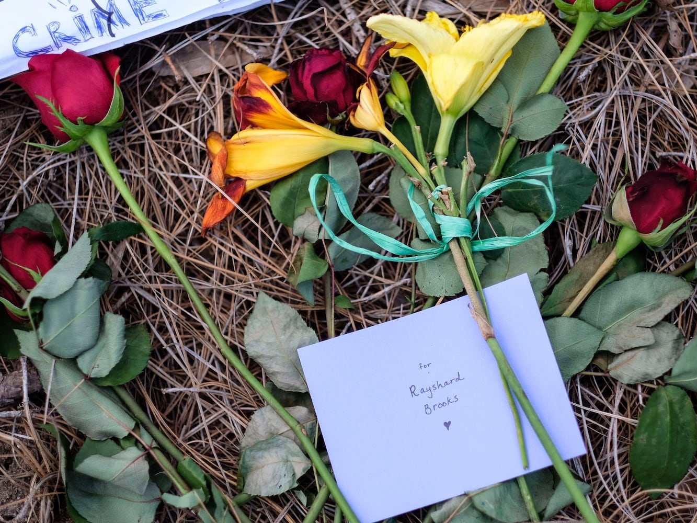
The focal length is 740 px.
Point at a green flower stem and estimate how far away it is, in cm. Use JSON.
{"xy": [605, 266], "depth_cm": 44.0}
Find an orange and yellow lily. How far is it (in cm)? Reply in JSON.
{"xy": [266, 144], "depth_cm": 42.9}
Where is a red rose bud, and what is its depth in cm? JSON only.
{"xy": [73, 92], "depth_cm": 43.8}
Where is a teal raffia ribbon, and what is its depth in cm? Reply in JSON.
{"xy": [442, 219], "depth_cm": 41.9}
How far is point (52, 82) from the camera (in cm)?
43.9
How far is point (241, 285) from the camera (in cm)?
46.9
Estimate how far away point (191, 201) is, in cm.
47.9
